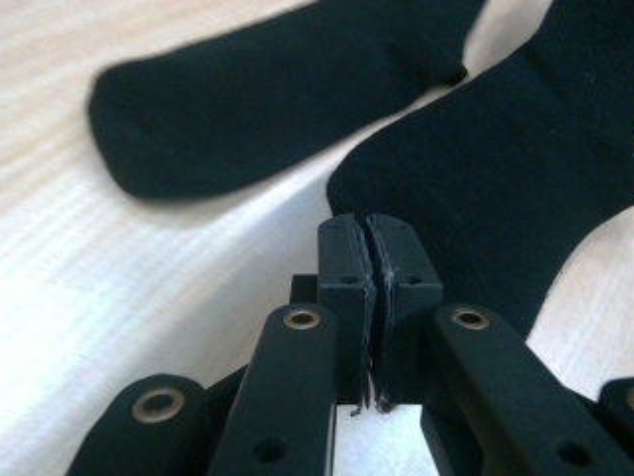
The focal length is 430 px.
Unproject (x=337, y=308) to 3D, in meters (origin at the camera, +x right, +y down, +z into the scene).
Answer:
(0.004, 0.013, 0.080)

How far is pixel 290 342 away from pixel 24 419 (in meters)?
0.099

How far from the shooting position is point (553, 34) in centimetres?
21.0

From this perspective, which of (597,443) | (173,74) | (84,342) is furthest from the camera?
(173,74)

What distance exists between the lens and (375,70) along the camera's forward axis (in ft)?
0.698

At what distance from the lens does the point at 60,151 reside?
15.9cm

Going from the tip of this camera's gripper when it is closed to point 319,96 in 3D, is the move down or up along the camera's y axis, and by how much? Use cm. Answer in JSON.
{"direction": "up", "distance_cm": 7.2}

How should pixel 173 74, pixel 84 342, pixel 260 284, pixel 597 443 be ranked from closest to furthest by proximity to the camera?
pixel 597 443, pixel 84 342, pixel 260 284, pixel 173 74

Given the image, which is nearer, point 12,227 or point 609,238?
point 12,227

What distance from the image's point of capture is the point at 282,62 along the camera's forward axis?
19.8cm

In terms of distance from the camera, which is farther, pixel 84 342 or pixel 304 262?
pixel 304 262

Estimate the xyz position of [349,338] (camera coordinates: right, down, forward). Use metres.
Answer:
(0.006, 0.019, 0.081)

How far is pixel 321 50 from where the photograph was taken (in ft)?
0.682

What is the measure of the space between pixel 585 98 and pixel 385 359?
192 millimetres

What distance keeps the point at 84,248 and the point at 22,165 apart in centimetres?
4.1

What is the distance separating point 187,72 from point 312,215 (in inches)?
3.22

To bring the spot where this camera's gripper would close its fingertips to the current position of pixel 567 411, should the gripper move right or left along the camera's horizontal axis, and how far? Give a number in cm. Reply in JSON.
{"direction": "right", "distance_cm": 2.1}

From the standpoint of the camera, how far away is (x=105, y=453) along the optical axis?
2.00 inches

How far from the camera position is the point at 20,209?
146 millimetres

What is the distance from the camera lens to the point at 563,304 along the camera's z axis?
0.176 meters

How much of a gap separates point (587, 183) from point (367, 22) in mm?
135

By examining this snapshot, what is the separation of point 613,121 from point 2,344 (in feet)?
0.859

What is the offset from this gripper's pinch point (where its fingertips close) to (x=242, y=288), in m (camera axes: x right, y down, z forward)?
(-0.036, 0.010, 0.036)

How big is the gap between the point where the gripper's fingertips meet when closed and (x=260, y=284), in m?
0.050

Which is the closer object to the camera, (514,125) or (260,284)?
(260,284)

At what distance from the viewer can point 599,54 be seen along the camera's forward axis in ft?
0.672

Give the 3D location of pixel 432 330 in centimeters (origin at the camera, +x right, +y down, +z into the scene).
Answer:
(2.0, 1.6, 7.4)
